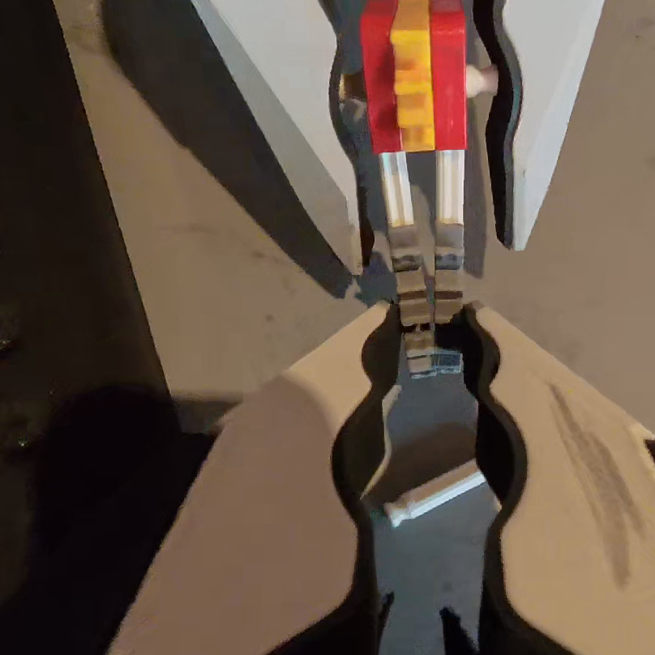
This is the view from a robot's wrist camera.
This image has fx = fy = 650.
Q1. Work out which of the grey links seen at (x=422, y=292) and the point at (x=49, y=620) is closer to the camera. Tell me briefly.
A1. Looks like the point at (x=49, y=620).

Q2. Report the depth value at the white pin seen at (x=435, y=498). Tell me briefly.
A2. About 15.0 centimetres from the camera.

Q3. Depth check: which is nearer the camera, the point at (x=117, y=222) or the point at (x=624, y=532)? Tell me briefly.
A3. The point at (x=624, y=532) sits closer.

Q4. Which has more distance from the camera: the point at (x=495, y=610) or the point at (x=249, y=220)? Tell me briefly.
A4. The point at (x=249, y=220) is farther.

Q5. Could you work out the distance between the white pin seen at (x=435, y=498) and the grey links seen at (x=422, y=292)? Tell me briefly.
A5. 5.0 centimetres or so.

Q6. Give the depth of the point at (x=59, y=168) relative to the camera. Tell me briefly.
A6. Approximately 16.4 centimetres.

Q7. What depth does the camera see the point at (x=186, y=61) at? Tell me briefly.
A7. The depth is 19.7 centimetres.

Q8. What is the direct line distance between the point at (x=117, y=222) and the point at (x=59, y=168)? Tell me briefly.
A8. Estimated: 1.7 centimetres.

